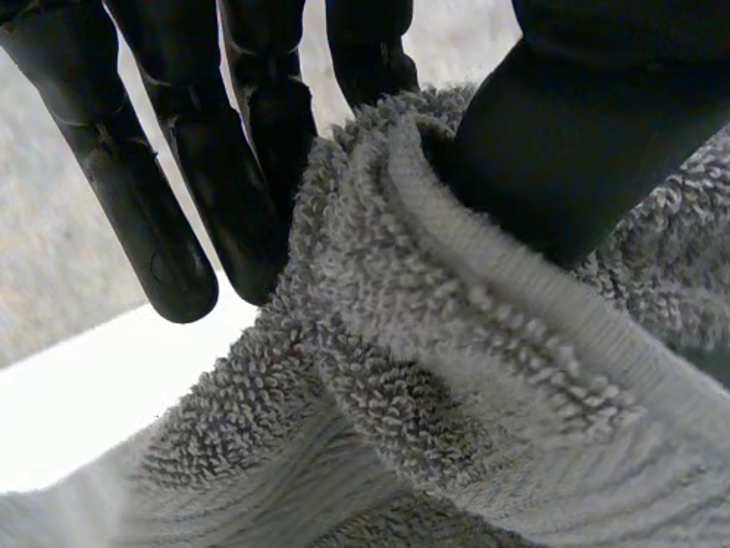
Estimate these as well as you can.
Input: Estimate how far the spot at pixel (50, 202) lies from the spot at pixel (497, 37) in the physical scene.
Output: I'd say 60.3 cm.
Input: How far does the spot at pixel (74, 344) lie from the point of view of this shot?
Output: Around 58.2 cm.
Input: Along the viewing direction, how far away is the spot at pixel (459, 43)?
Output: That's 77.9 cm.
